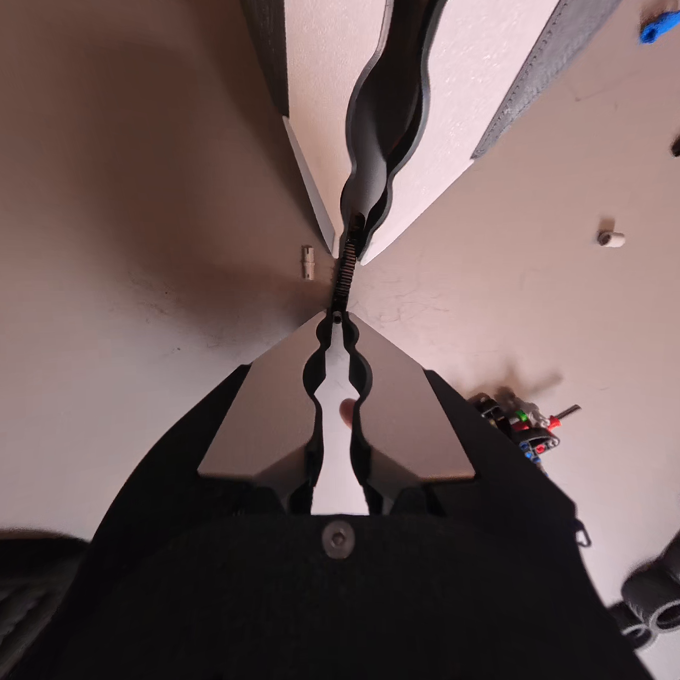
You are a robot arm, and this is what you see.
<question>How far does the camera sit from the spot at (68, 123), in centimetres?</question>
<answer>The spot at (68, 123) has a depth from the camera of 12.6 cm.</answer>
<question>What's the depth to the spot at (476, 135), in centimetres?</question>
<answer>The camera is separated from the spot at (476, 135) by 8.7 cm.</answer>
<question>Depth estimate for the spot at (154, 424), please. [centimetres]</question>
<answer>The spot at (154, 424) sits 17.1 cm from the camera.</answer>
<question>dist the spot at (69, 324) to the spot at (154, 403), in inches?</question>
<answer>Measured in 3D, the distance from the spot at (69, 324) to the spot at (154, 403) is 2.3 in.</answer>
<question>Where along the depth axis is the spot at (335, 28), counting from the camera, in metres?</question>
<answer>The distance from the camera to the spot at (335, 28) is 0.072 m.</answer>
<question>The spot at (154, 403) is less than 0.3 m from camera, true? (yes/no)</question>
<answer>Yes</answer>
